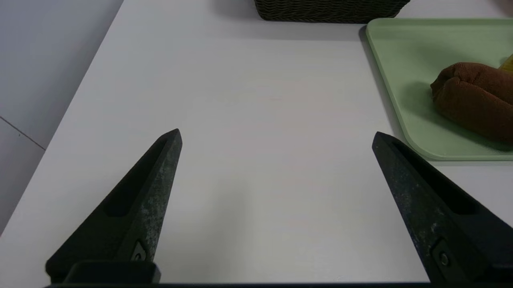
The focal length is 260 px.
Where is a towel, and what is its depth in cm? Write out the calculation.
Position in the image: (477, 98)
Opposite edges: (468, 129), (484, 64)
Size in pixels = √((484 − 468)² + (129 − 64)²) = 67 px
Physical size ≈ 7.3 cm
Distance = focal length × physical size ÷ size in pixels = 260 × 7.3 ÷ 67 = 28.3 cm
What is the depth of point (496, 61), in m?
0.384
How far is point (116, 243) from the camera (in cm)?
6.5
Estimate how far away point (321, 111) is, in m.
0.335
